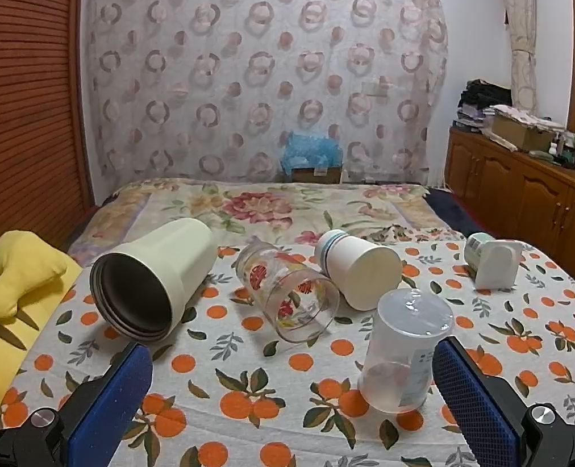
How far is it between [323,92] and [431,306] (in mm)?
2055

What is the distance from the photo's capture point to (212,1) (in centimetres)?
173.9

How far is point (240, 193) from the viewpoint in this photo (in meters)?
1.435

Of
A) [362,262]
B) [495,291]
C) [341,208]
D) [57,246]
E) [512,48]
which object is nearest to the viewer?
[362,262]

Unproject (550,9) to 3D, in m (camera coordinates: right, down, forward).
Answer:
(1.599, -1.402, 1.346)

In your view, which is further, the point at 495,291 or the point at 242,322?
the point at 495,291

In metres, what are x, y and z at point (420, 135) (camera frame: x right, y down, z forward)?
(0.875, -0.655, 2.140)

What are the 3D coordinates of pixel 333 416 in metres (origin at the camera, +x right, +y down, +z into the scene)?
(0.033, 0.134, 0.231)

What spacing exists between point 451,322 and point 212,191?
1.310 m

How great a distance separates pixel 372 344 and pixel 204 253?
0.195 m

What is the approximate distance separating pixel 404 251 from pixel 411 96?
1.924m

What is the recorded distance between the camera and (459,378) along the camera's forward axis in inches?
3.42

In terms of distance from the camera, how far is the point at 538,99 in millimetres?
1702

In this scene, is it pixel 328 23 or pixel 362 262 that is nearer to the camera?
pixel 362 262

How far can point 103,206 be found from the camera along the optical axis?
116.8 cm

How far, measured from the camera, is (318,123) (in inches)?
84.16

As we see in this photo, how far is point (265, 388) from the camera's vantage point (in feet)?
0.839

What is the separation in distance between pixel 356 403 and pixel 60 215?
3.792 ft

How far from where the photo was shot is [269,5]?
1788 mm

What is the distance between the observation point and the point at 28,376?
0.231 metres

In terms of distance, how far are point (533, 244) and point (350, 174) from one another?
48.43 inches

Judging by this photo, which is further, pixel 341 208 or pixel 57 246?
pixel 341 208

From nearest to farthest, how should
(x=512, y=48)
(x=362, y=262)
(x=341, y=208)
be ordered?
1. (x=362, y=262)
2. (x=341, y=208)
3. (x=512, y=48)
